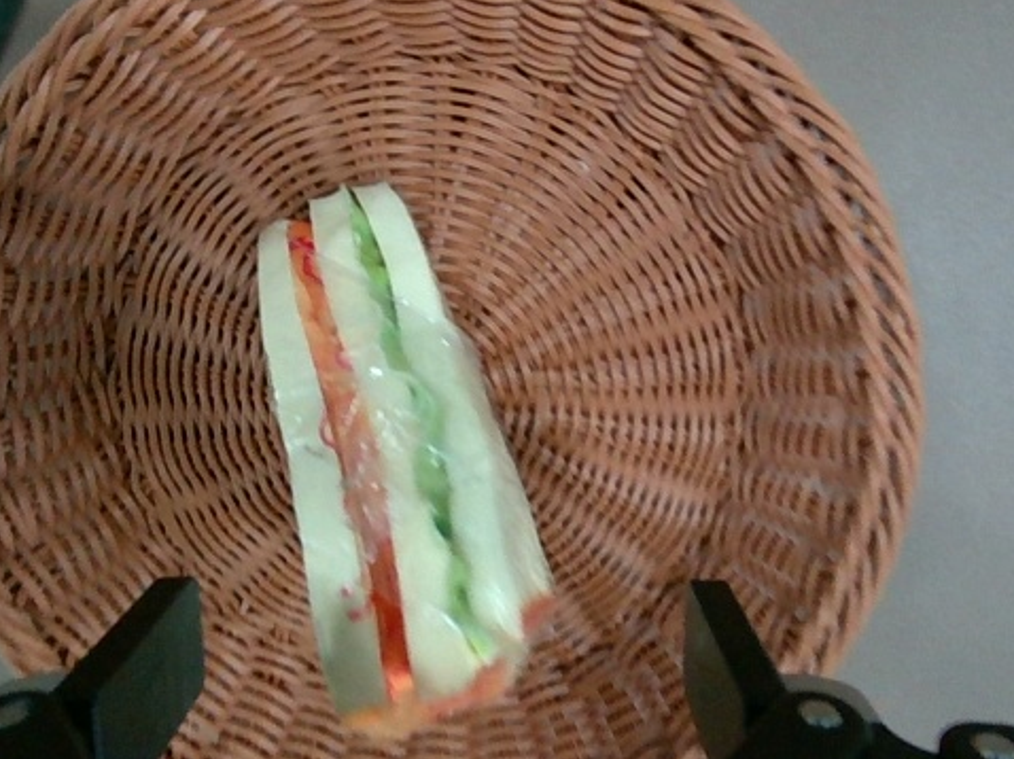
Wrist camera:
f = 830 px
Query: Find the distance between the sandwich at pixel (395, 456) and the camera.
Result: About 20 centimeters.
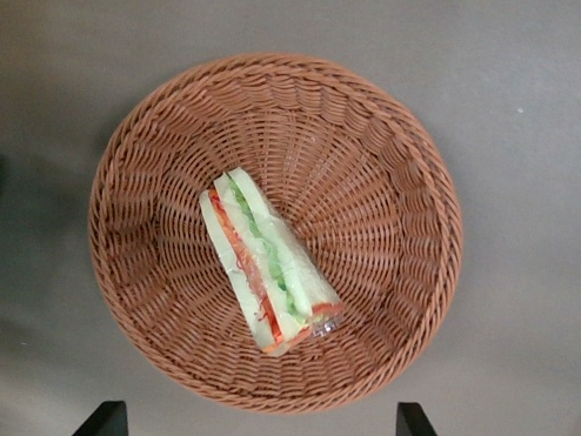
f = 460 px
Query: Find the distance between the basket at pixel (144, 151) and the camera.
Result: About 36 centimeters.
